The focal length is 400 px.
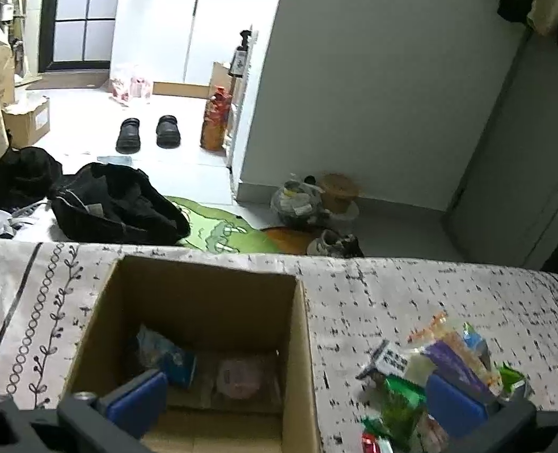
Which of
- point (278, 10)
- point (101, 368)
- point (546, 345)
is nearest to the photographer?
point (101, 368)

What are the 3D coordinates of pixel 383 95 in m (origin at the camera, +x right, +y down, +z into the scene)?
(0.366, -0.482, 1.337)

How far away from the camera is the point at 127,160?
1577 millimetres

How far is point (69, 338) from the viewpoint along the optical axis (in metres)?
0.338

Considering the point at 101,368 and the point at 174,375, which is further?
the point at 174,375

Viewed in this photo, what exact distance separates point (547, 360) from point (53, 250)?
0.639 m

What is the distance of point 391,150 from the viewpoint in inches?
58.08

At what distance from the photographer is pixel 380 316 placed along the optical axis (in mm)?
446

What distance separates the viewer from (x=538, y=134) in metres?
1.166

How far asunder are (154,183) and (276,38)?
0.709 m

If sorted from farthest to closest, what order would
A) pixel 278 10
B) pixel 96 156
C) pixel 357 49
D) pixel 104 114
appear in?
pixel 104 114 → pixel 96 156 → pixel 357 49 → pixel 278 10

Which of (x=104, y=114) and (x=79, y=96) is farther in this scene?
(x=79, y=96)

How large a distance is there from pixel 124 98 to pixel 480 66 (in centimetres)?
188.5

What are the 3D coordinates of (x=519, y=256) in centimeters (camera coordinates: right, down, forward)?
(85.4, 8.2, 121.9)

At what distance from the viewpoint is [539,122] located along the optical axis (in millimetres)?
1161

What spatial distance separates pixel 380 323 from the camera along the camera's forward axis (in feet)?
1.438

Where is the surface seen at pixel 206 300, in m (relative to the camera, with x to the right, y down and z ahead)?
(-0.062, 0.062, 0.328)

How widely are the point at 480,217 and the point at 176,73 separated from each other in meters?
1.958

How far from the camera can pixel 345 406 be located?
336 mm

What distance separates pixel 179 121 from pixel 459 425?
83.52 inches

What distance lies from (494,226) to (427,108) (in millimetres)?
520

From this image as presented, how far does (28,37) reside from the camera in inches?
90.88
